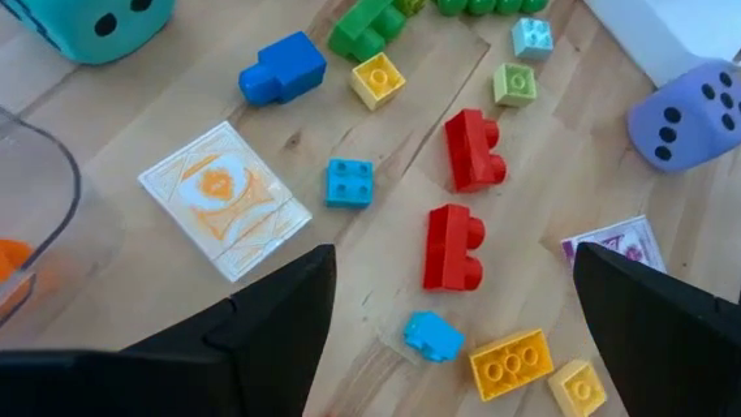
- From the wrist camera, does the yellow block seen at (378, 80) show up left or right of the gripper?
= left
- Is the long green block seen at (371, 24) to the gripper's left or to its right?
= left
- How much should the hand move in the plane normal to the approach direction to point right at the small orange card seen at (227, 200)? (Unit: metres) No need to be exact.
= left by 0.14 / down by 0.05
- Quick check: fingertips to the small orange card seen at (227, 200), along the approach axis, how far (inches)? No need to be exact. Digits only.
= 6
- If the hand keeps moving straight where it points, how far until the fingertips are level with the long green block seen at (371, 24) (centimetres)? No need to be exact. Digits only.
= 27
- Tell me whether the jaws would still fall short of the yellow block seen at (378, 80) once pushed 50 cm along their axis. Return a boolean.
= false
